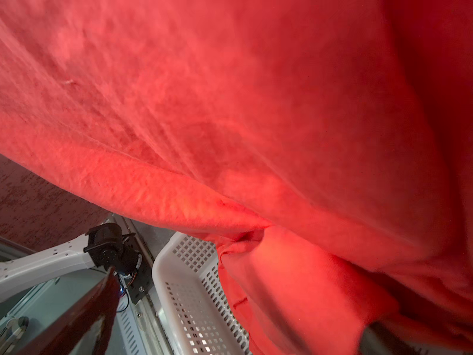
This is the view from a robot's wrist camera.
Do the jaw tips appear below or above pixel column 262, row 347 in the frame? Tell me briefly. The jaw tips appear above pixel column 262, row 347 in the frame.
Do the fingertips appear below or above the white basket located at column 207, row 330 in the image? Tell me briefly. The fingertips appear above the white basket located at column 207, row 330 in the image.
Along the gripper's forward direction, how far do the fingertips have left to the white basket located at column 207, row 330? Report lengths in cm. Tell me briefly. Still 12.3 cm.
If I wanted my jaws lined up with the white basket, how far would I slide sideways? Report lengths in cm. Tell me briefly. From here, 0.7 cm left.
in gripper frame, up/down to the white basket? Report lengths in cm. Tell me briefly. Nudge it 27.5 cm down.
